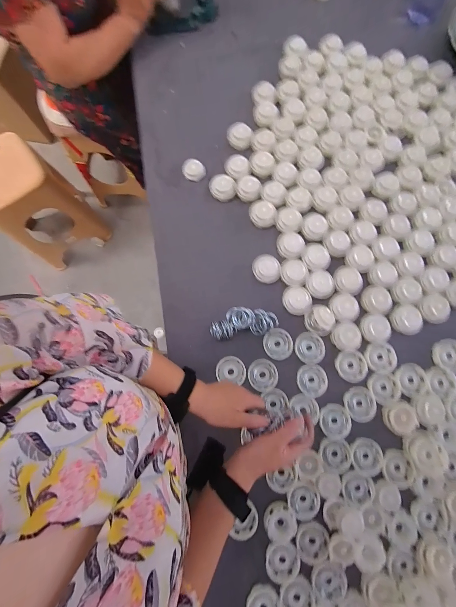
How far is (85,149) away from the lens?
38.06 inches

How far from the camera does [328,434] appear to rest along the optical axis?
49.8cm

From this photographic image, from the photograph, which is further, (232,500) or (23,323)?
(232,500)

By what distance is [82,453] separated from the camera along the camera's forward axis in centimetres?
20.4

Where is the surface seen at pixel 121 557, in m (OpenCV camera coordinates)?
(-0.081, 0.193, 0.194)

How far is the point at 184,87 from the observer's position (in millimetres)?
730

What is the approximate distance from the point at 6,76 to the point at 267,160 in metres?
1.207

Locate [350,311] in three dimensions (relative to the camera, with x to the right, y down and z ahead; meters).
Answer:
(0.264, 0.017, 0.547)

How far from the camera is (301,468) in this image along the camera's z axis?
19.26 inches

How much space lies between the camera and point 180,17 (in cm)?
70.4

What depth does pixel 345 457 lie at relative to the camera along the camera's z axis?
0.480 meters

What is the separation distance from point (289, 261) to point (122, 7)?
2.468 ft

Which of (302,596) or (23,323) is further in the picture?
(302,596)

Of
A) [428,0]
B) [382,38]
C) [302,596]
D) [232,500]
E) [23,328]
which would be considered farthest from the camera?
[382,38]

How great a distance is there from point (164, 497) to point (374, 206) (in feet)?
2.167

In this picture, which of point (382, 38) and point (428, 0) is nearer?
point (428, 0)

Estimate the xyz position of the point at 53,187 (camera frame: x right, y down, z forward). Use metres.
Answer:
(-0.625, -0.418, 0.911)

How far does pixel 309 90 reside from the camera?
654mm

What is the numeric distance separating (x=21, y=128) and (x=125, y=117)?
32.89 inches

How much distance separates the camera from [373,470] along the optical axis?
0.474 meters

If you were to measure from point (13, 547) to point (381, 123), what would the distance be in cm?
92.3

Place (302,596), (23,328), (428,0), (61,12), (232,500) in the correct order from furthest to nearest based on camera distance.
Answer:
(428,0) > (61,12) > (302,596) > (232,500) > (23,328)

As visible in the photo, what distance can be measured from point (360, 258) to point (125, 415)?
553 mm
